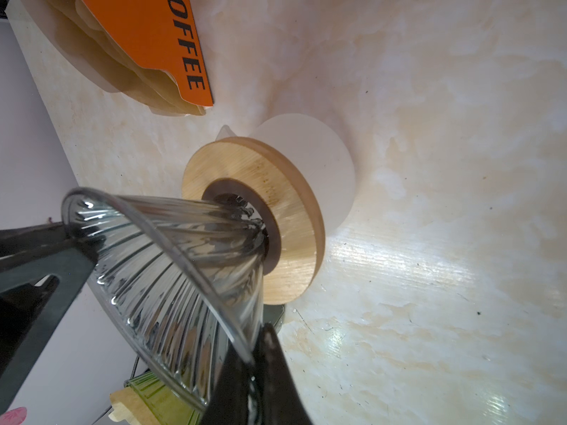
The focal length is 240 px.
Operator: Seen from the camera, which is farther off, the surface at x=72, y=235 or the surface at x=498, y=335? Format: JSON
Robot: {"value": "surface at x=498, y=335"}
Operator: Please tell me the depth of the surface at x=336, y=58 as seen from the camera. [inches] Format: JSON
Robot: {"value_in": 6.6}
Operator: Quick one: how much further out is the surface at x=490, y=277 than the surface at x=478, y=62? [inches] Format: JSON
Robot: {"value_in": 1.6}
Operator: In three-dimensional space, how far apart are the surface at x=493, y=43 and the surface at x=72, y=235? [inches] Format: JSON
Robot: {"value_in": 9.1}
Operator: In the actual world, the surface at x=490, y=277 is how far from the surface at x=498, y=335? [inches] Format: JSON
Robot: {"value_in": 1.8}
